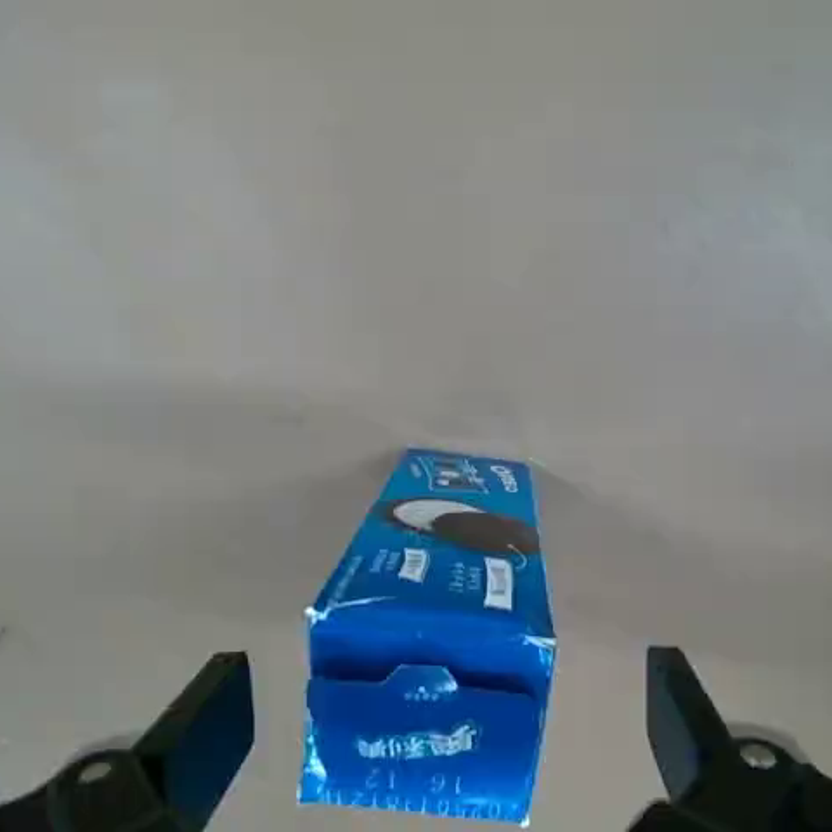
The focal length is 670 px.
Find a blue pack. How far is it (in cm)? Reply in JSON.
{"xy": [430, 619], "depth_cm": 16.2}
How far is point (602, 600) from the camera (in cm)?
34.1
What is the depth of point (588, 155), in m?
0.309
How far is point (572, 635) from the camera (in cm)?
34.4
